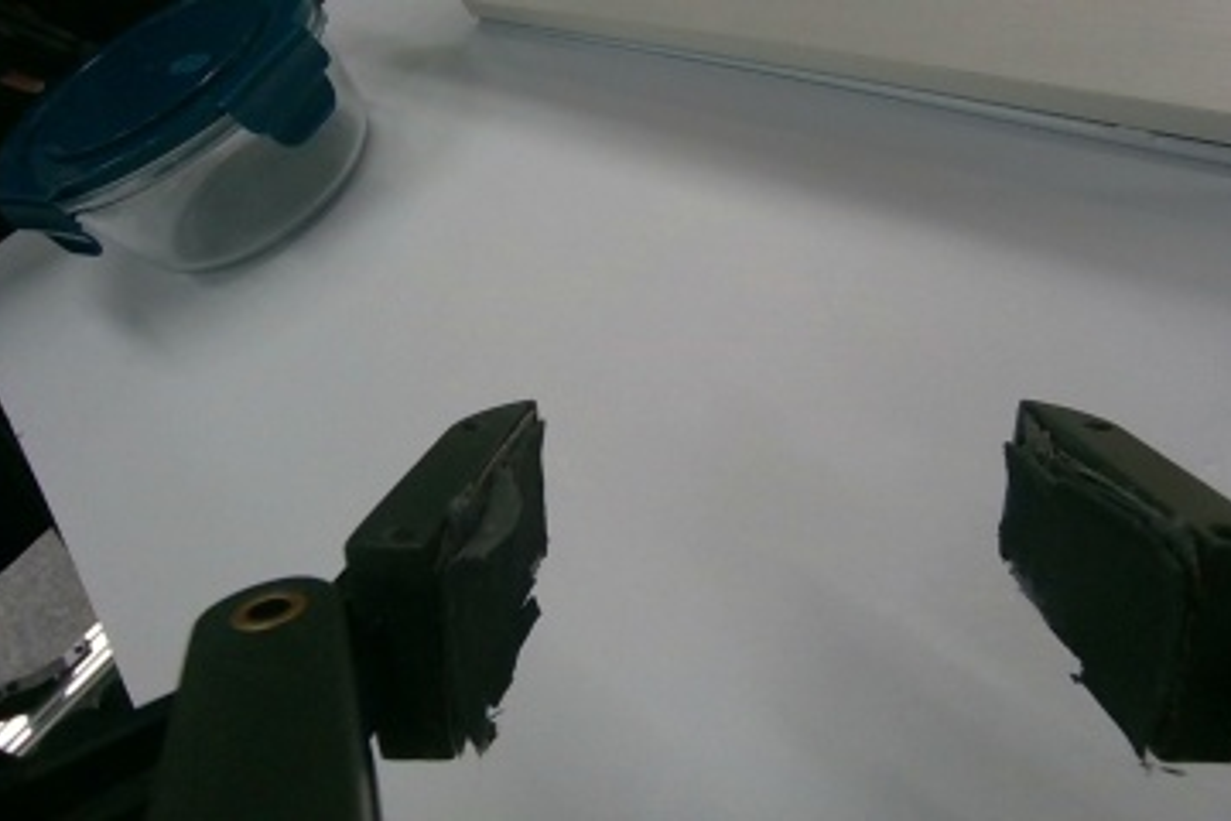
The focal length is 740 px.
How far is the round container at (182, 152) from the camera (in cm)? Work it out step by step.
Physical span ≈ 13.4 cm
Edge pixels: (53, 236), (326, 54)
Span in the image = √((326 − 53)² + (236 − 54)²) = 328 px
Depth = focal length × physical span ÷ span in the image = 740 × 13.4 ÷ 328 = 30.2 cm
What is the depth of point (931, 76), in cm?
23.5
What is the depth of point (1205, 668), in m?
0.070
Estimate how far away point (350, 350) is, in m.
0.274
